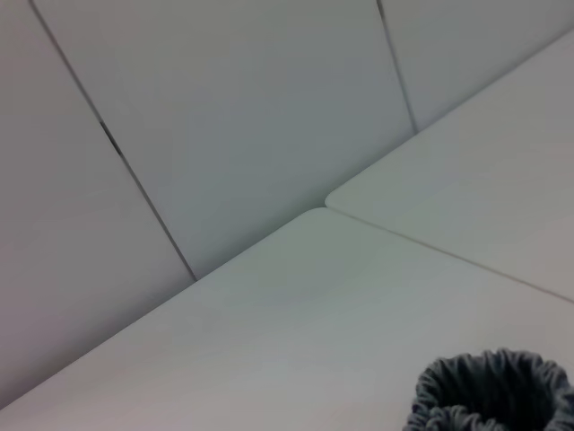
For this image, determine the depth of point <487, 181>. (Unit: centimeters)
62.0 cm
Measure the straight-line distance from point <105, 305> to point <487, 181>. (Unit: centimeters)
47.4 cm
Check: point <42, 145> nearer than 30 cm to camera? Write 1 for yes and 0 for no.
0
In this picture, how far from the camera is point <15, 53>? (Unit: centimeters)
54.8 cm
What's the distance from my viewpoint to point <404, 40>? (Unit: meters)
0.749 m
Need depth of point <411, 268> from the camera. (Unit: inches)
21.2 in
